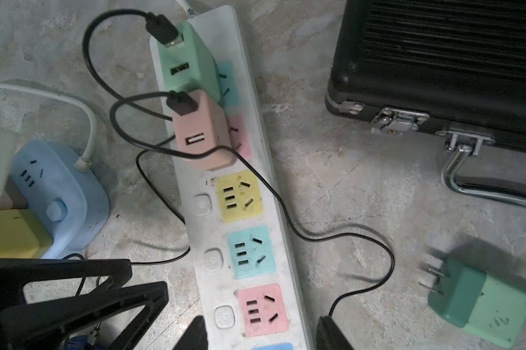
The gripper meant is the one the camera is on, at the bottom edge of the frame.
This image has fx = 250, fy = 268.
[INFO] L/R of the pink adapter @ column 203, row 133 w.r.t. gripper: Left.
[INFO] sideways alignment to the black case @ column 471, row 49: 0.121 metres right.
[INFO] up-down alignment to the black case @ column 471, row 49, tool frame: 0.092 metres up.
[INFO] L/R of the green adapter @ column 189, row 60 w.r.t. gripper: Left.
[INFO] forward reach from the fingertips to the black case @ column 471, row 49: 0.099 metres.
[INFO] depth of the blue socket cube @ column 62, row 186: 0.222 metres.
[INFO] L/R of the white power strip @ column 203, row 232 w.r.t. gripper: Left.
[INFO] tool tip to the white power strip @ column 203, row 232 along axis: 0.100 metres.
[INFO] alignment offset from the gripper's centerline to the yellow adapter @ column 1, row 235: 0.199 metres left, 0.027 metres down.
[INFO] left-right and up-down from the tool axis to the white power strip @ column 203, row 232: 0.044 metres left, 0.028 metres down.
